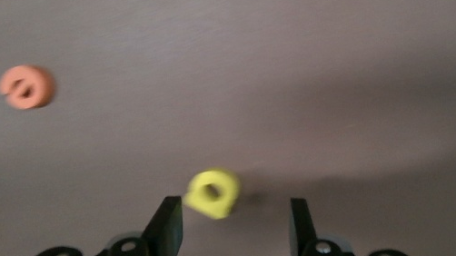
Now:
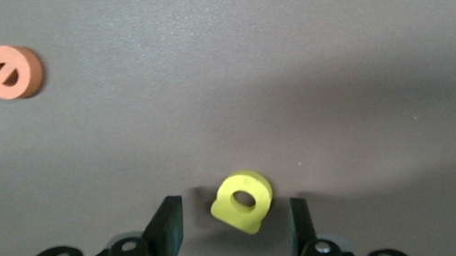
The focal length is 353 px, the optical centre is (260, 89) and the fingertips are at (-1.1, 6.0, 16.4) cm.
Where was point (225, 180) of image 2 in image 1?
[198, 175]
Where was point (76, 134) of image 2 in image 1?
[80, 137]
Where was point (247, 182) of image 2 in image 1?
[218, 176]
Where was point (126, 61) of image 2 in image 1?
[126, 72]
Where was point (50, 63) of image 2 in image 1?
[59, 78]
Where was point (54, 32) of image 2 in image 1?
[64, 50]
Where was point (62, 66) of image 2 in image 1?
[70, 80]
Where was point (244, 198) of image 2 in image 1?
[214, 189]
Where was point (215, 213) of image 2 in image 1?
[187, 203]
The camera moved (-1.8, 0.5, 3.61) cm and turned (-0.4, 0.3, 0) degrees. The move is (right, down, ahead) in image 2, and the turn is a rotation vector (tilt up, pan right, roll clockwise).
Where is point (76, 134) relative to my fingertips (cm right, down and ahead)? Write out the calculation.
Match in image 1: (80, 137)
Lens distortion: small
With the camera's turn undone = (80, 137) rotated by (0.4, -0.3, 0) degrees = (78, 135)
Disparity in x = 78 - 76 = 2 px, too small to triangulate
Depth by eye ≈ 17.2 cm
Right of the camera = (x - centre x) × depth / focal length = (76 - 260) × 17.2 / 353 = -9.0 cm
Down from the camera = (y - centre y) × depth / focal length = (134 - 89) × 17.2 / 353 = 2.2 cm
Offset = (right, down, depth) - fingertips = (-9.0, 2.2, 17.2) - (-1.1, 6.0, 16.4) = (-7.9, -3.8, 0.8) cm
Between the fingers? no
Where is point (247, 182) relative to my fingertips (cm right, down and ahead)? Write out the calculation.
Match in image 1: (218, 176)
Lens distortion: small
With the camera's turn undone = (218, 176) rotated by (0.4, -0.3, 0) degrees = (216, 173)
Disparity in x = 216 - 247 = -31 px
Pixels from centre = 216 - 260 = -44 px
Depth = (focal length × move right - pixels from centre × move ahead) / disparity = (353 × (-1.8) - (-44) × 3.61) / (-31) = (-635.4 - (-158.84)) / (-31) = -476.56 / (-31) = 15.4 cm
Right of the camera = (x - centre x) × depth / focal length = (247 - 260) × 15.4 / 353 = -0.6 cm
Down from the camera = (y - centre y) × depth / focal length = (182 - 89) × 15.4 / 353 = 4.1 cm
Offset = (right, down, depth) - fingertips = (-0.6, 4.1, 15.4) - (-1.1, 6.0, 16.4) = (0.5, -1.9, -1.0) cm
Between the fingers? no
